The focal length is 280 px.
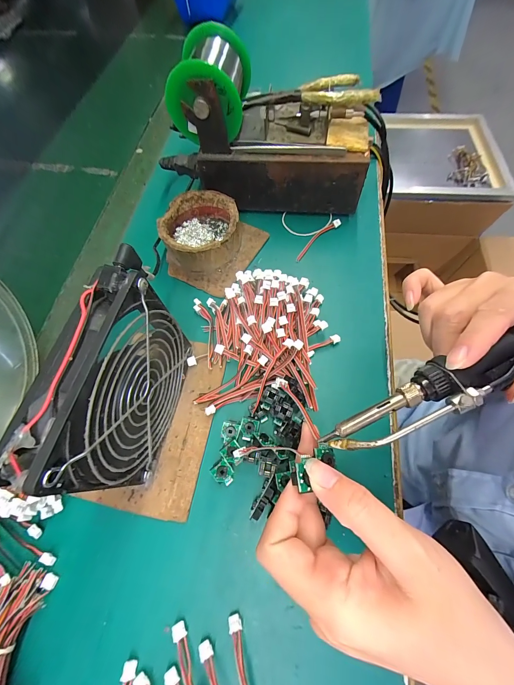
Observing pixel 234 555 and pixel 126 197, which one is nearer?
pixel 234 555

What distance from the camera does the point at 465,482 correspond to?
222 millimetres

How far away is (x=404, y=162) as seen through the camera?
38.99 inches

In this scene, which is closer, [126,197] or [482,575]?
[482,575]

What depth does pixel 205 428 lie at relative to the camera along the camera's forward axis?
0.803ft

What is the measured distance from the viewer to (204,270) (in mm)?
306

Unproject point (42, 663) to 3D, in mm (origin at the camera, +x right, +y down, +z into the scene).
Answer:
(-139, 208, 195)

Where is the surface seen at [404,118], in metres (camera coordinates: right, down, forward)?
(0.544, -0.830, 1.005)

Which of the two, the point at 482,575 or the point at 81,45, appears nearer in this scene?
the point at 482,575

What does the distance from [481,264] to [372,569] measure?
1.27 m

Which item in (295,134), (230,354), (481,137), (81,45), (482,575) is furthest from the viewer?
(481,137)

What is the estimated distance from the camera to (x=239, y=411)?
25.3cm

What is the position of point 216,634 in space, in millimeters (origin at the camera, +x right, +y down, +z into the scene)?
(-27, 194, 197)

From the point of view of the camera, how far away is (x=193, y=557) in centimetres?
21.2

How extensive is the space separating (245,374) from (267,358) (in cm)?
2.5

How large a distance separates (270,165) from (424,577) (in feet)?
1.09

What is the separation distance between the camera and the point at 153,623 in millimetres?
199

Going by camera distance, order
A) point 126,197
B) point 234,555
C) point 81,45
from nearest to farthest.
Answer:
point 234,555, point 126,197, point 81,45

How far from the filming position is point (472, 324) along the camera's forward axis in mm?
156

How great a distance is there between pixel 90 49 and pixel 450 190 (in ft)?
3.54

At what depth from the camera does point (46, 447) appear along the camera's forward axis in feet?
0.42

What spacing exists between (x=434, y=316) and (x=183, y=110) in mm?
280

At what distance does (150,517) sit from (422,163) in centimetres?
125.0
